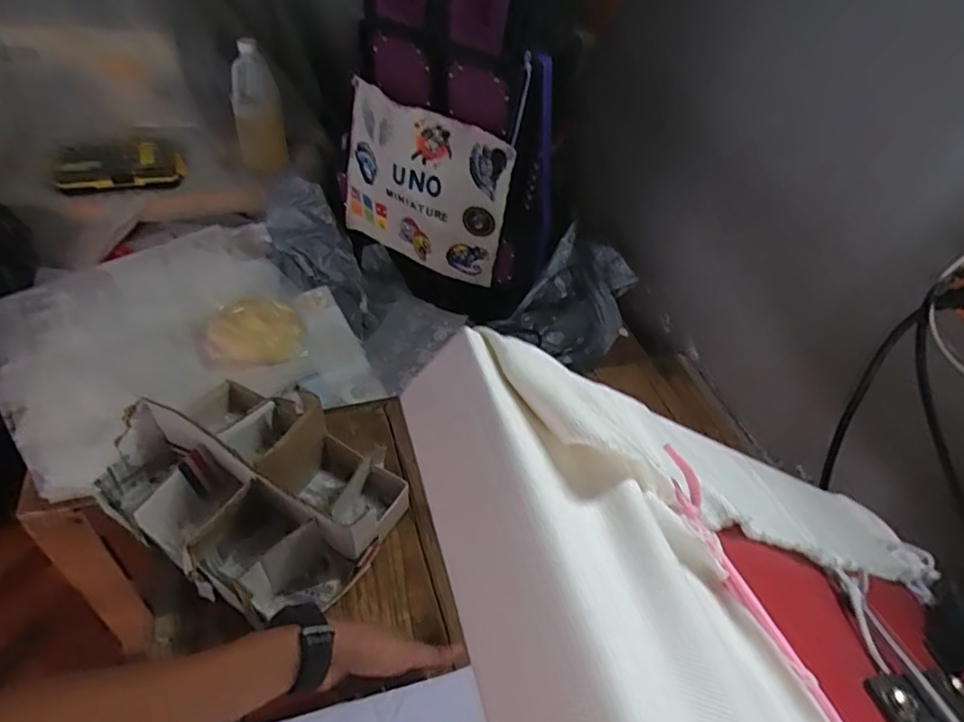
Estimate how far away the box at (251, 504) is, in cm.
67.2
